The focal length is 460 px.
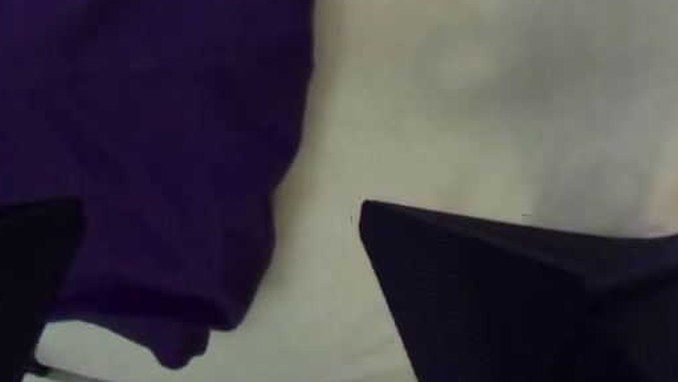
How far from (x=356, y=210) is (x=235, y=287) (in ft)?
0.198

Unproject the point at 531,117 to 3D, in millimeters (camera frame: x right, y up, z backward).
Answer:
(76, 24, -164)

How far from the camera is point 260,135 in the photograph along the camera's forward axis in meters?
0.161

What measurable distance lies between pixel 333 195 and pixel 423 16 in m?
0.076

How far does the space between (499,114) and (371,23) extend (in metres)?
0.060

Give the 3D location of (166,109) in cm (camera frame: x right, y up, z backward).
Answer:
(-6.3, 2.9, -15.7)

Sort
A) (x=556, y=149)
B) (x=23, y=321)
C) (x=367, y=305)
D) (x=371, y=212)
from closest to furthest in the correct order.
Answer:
(x=23, y=321) < (x=371, y=212) < (x=556, y=149) < (x=367, y=305)

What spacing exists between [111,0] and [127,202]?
0.084m

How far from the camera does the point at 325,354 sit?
0.755 ft

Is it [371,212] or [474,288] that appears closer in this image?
[474,288]

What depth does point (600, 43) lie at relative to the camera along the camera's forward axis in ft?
0.489

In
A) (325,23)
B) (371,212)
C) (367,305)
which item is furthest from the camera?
(367,305)

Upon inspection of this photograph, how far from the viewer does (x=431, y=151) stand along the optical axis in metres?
0.171

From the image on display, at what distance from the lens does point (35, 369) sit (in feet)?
0.877

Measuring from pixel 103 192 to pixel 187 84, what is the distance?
0.213 ft

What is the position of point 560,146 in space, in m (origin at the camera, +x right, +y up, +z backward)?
(0.092, 0.013, -0.170)

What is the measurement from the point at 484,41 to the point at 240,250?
0.123 m

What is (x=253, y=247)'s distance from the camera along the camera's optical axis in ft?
0.600

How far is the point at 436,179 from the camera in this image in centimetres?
17.7

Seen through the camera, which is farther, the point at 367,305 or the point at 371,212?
the point at 367,305

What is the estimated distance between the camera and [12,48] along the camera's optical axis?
0.472ft

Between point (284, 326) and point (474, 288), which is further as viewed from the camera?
point (284, 326)

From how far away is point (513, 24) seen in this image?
14.6cm
